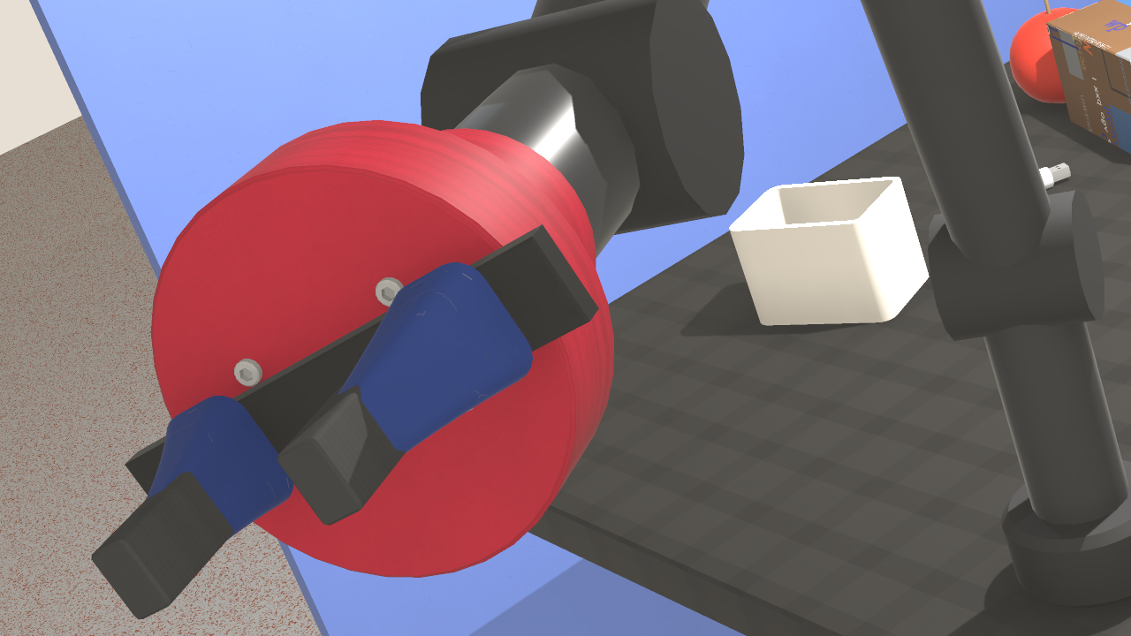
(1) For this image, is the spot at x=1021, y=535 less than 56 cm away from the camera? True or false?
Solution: False.
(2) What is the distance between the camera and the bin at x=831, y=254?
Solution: Approximately 113.4 cm.
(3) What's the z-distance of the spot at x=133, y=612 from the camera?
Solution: Approximately 31.0 cm.
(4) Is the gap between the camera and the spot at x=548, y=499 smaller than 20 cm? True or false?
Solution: False.
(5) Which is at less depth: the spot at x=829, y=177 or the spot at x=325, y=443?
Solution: The spot at x=325, y=443.
